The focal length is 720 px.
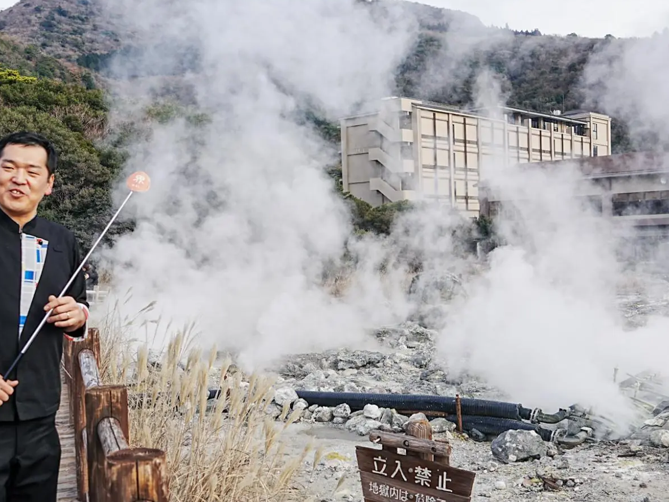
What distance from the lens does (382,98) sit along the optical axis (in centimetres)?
2649

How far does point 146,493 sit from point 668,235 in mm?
22429

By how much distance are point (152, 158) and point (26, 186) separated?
19588 millimetres

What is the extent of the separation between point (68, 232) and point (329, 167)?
27.4 m

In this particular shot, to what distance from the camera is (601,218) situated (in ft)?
75.9

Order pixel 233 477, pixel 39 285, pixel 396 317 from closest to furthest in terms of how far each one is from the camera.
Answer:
pixel 39 285, pixel 233 477, pixel 396 317

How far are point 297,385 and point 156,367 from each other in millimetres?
4790

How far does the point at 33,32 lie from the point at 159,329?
48499mm

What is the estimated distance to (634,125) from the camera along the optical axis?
22.7 m

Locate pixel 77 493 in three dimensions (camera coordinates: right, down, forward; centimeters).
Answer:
(-137, 131, 402)

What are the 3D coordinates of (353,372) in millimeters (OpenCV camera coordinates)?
(311, 1949, 11591)

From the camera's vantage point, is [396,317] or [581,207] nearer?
[396,317]

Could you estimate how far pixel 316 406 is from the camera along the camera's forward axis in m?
9.35

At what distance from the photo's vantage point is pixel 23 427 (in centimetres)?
224

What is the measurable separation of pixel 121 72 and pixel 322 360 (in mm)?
42129

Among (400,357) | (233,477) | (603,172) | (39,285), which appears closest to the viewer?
(39,285)

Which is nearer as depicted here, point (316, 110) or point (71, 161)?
point (71, 161)

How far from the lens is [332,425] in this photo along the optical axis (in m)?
8.71

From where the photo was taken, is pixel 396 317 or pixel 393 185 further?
pixel 393 185

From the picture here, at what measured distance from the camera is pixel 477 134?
2742 centimetres

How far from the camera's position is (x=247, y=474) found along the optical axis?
370 cm

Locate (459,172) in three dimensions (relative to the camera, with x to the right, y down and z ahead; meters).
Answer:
(4.89, -3.04, 28.00)

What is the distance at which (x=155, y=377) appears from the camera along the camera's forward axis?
4.70m
